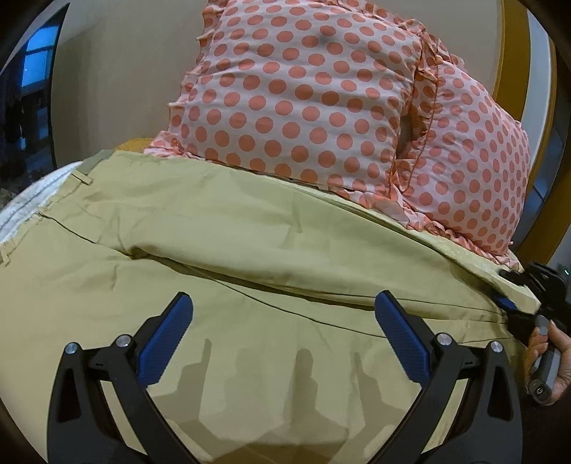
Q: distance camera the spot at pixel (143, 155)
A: Estimated at 31.6 cm.
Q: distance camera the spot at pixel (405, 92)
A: Estimated at 30.9 cm.
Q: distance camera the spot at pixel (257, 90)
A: Estimated at 30.8 cm.
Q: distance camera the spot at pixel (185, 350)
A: Estimated at 12.5 cm.
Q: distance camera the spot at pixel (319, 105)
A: Estimated at 31.6 cm.
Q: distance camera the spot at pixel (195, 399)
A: Estimated at 9.9 cm.
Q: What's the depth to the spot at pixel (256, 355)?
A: Its depth is about 13.5 cm.
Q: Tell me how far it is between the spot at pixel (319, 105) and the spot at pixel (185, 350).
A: Around 37.1 cm, point to point.
